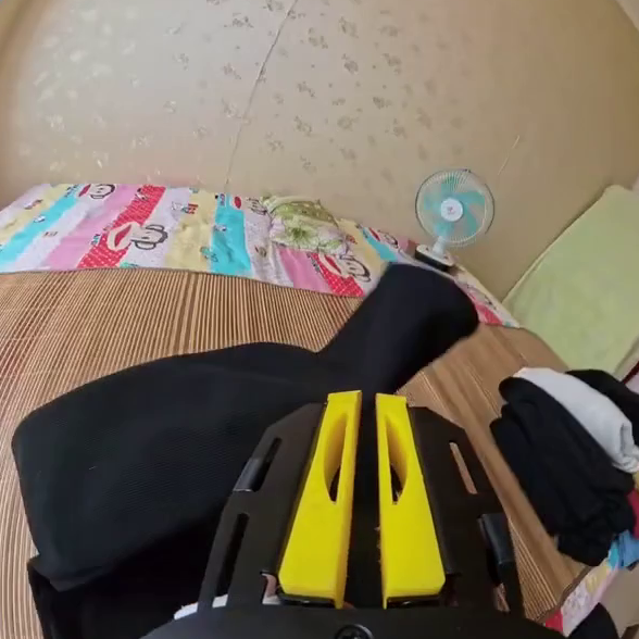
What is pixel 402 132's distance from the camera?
1.317 metres

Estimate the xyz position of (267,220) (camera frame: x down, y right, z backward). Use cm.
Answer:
(-40.3, -21.0, -123.6)

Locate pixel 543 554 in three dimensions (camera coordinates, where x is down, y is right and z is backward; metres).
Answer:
(0.396, 0.397, -0.335)

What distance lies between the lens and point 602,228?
4.379 ft

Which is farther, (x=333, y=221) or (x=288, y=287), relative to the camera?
(x=333, y=221)

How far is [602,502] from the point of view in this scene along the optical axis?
34.1 cm

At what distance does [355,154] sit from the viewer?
1.368 m

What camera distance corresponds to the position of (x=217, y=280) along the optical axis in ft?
2.466

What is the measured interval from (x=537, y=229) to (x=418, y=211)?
2.749 feet

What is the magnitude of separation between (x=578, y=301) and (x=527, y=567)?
1.698 metres

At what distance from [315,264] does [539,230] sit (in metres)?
1.490

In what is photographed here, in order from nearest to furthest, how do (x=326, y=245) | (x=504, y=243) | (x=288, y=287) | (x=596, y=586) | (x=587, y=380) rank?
1. (x=596, y=586)
2. (x=587, y=380)
3. (x=288, y=287)
4. (x=326, y=245)
5. (x=504, y=243)

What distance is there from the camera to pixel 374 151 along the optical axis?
136.6 cm

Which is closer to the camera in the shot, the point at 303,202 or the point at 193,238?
the point at 193,238

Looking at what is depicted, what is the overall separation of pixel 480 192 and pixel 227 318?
122.3cm

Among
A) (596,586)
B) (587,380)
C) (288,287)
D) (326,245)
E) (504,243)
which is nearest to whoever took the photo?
(596,586)

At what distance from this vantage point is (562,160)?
4.366ft

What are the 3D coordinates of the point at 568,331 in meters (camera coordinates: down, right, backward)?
(-0.014, 1.430, -1.426)

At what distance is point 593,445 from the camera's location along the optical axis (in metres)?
0.398

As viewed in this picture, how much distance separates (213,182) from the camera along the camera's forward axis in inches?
52.57

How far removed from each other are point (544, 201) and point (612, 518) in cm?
176.7

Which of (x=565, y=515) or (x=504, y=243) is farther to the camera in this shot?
(x=504, y=243)

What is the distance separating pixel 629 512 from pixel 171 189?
178.6 centimetres
